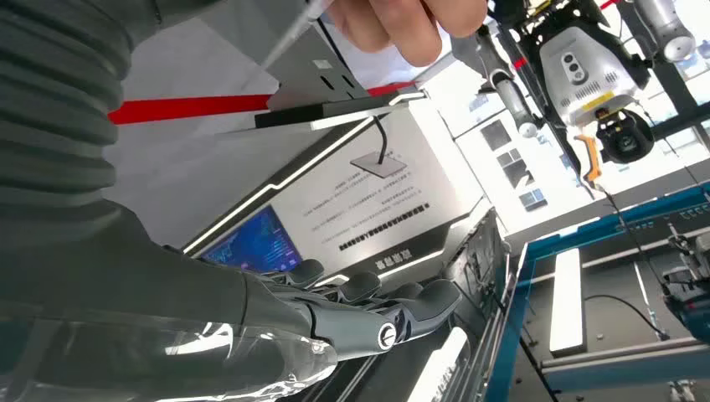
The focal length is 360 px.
real distance the surface at x=398, y=69 to the surface at x=516, y=219: 238 centimeters.
3D distance between the surface at x=445, y=242 and the surface at x=560, y=218: 136 centimeters.
camera depth of the surface at x=445, y=242: 435 centimeters.
